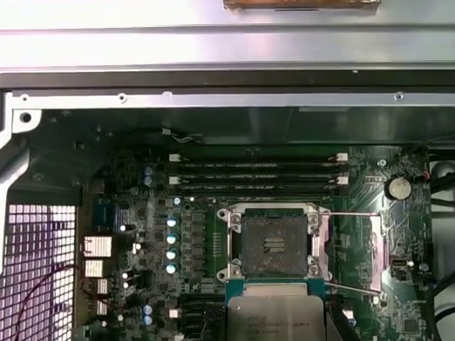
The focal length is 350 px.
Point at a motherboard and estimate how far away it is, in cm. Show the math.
Location: (165, 201)
Edges: (84, 247), (432, 253)
Apparent span = sqrt((432 - 84)**2 + (253 - 247)**2) = 348 px
True span ~ 30.2 cm
Distance = focal length * true span / apparent span = 350 * 30.2 / 348 = 30.4 cm
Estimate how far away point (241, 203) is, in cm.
31.6
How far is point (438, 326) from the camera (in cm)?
31.8
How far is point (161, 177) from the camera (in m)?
0.319
